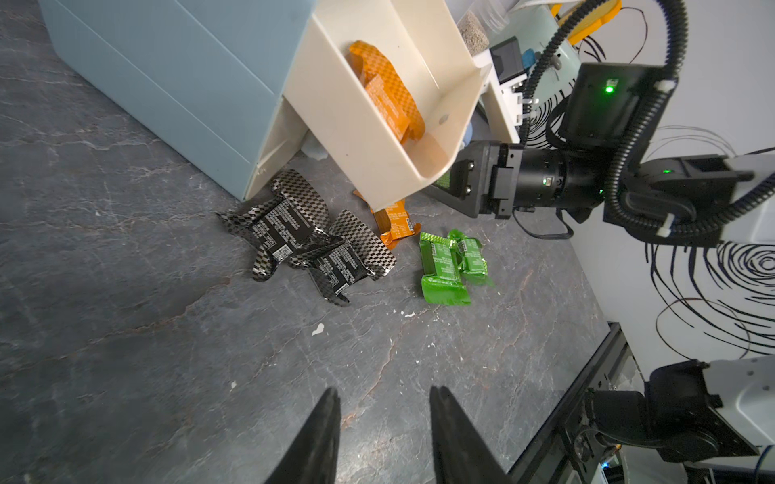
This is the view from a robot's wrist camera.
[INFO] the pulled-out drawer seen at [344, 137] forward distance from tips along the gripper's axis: 7.7 centimeters
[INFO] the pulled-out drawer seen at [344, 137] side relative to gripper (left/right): Left
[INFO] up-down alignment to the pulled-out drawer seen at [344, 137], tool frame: 7.2 centimeters up
